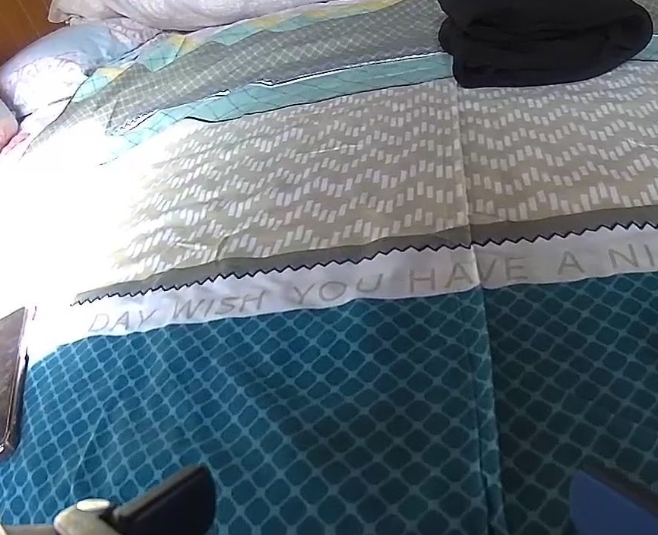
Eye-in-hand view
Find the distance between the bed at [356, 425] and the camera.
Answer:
23.4 centimetres.
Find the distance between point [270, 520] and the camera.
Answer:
21.0 centimetres.
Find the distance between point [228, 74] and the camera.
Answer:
68.5 centimetres.
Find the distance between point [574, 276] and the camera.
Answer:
26.8 centimetres.
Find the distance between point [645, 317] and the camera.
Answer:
23.4 centimetres.
